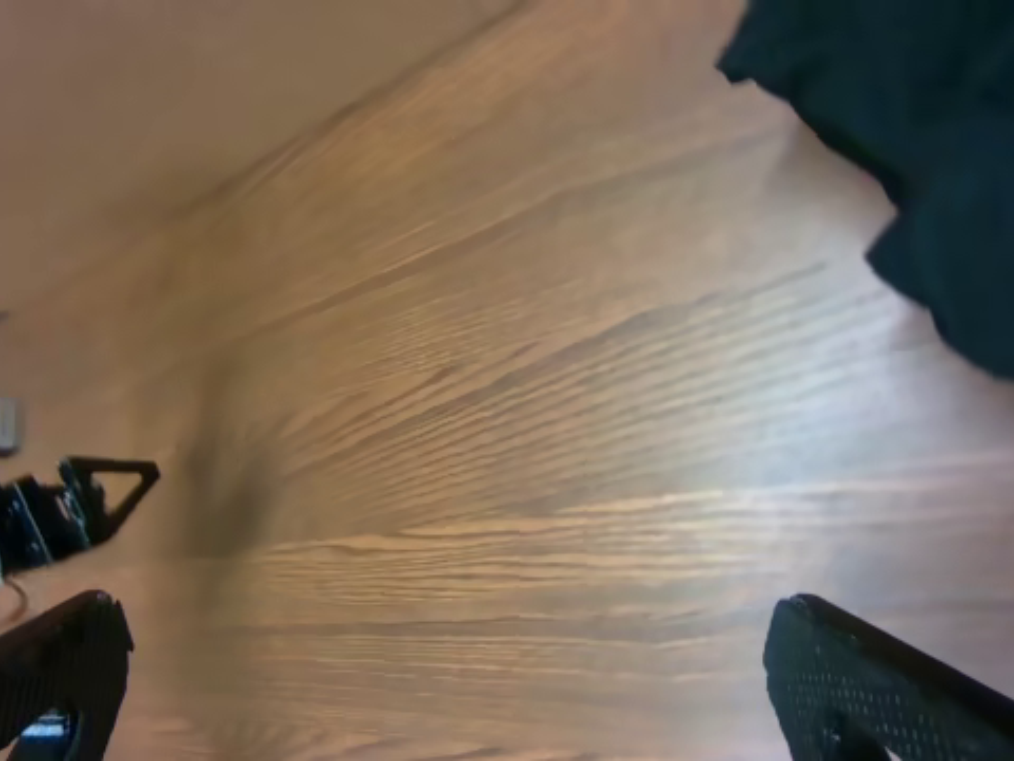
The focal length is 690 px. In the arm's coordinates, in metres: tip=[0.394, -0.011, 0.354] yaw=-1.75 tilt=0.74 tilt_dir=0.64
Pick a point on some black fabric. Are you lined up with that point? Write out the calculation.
Black fabric: at (962, 94)
Going straight down, the gripper lands at: (794, 463)
Gap right in the picture ≈ 0.073 m
Gap up in the picture ≈ 0.131 m
Picture right, in the arm's axes = (cos(yaw), sin(yaw)) = (cos(-1.75), sin(-1.75)) = (-0.178, -0.984)
Picture up, in the arm's axes = (-sin(yaw), cos(yaw)) = (0.984, -0.178)
Move = gap right · picture right + gap up · picture up = 0.073 · (-0.178, -0.984) + 0.131 · (0.984, -0.178) = (0.116, -0.095) m
Target = tip + move = (0.394, -0.011) + (0.116, -0.095) = (0.510, -0.106) m
Distance to move = √(0.116² + (-0.095)²) = 0.150 m
Lined up (within 0.02 m)? 0.150 ≥ 0.02, so no
